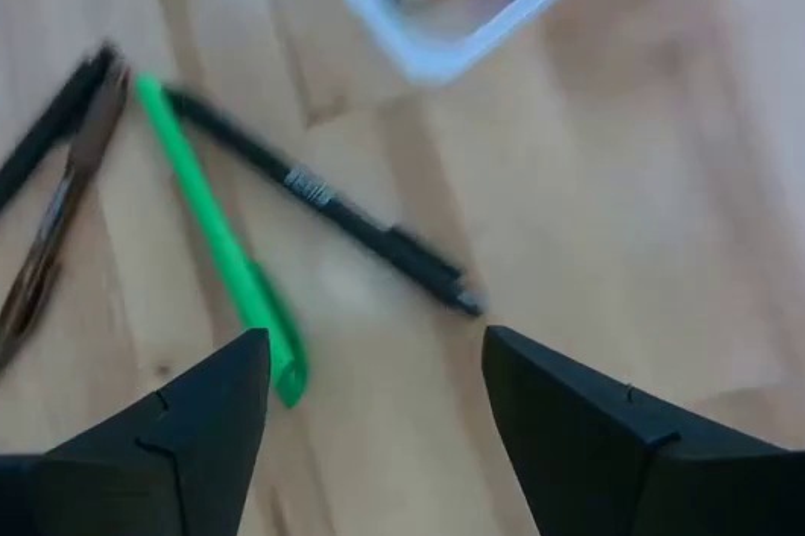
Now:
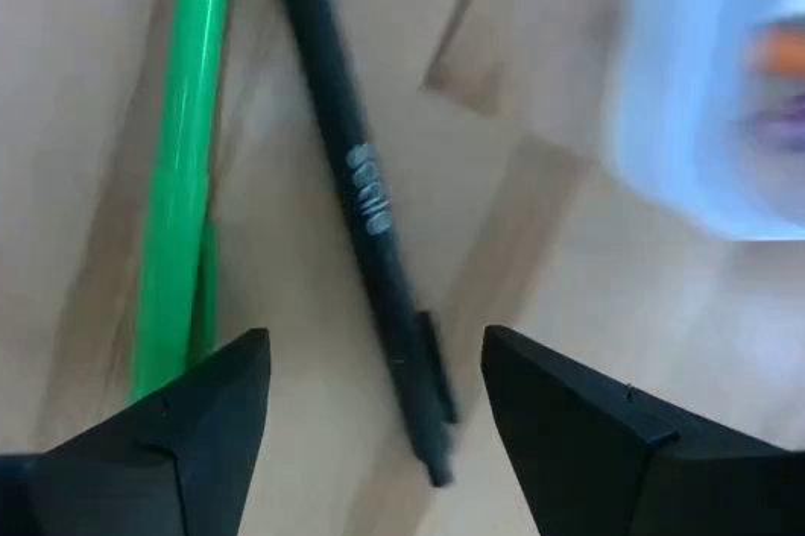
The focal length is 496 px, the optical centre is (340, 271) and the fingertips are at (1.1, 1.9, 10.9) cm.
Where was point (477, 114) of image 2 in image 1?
[342, 115]
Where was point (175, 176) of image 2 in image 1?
[223, 246]
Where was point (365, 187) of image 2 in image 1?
[305, 187]
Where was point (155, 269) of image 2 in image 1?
[241, 298]
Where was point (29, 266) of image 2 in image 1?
[189, 344]
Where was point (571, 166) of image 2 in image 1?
[412, 102]
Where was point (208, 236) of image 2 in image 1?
[261, 270]
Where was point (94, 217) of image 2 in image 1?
[203, 297]
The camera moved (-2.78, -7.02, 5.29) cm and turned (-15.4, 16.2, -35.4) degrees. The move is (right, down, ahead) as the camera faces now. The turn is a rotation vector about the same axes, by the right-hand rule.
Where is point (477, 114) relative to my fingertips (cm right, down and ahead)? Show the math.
Match in image 1: (342, 115)
Lens distortion: small
Without the rotation = (342, 115) rotated by (15.4, -16.2, 35.4) degrees = (347, -53)
Shift in y = -53 - 114 = -167 px
Pixels from centre = -53 - 271 = -324 px
Depth = (focal length · move down - pixels from centre · move ahead) / shift = (496 · (-7.02) - (-324) · 5.29) / (-167) = (-3481.92 - (-1713.96)) / (-167) = -1767.96 / (-167) = 10.6 cm
Right of the camera = (x - centre x) · depth / focal length = (477 - 340) · 10.6 / 496 = 2.9 cm
Down from the camera = (y - centre y) · depth / focal length = (114 - 271) · 10.6 / 496 = -3.4 cm
Offset = (right, down, depth) - fingertips = (2.9, -3.4, 10.6) - (1.1, 1.9, 10.9) = (1.8, -5.3, -0.3) cm
Would closing now pinch that exact spot? no
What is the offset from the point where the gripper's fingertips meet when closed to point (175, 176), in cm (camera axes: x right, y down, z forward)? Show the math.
Match in image 1: (223, 246)
Lens distortion: small
Without the rotation = (223, 246) rotated by (15.4, -16.2, 35.4) degrees = (144, -20)
Shift in y = -20 - 176 = -196 px
Pixels from centre = -20 - 271 = -291 px
Depth = (focal length · move down - pixels from centre · move ahead) / shift = (496 · (-7.02) - (-291) · 5.29) / (-196) = (-3481.92 - (-1539.39)) / (-196) = -1942.53 / (-196) = 9.9 cm
Right of the camera = (x - centre x) · depth / focal length = (175 - 340) · 9.9 / 496 = -3.3 cm
Down from the camera = (y - centre y) · depth / focal length = (176 - 271) · 9.9 / 496 = -1.9 cm
Offset = (right, down, depth) - fingertips = (-3.3, -1.9, 9.9) - (1.1, 1.9, 10.9) = (-4.4, -3.8, -1.0) cm
Would closing now pinch that exact spot? no
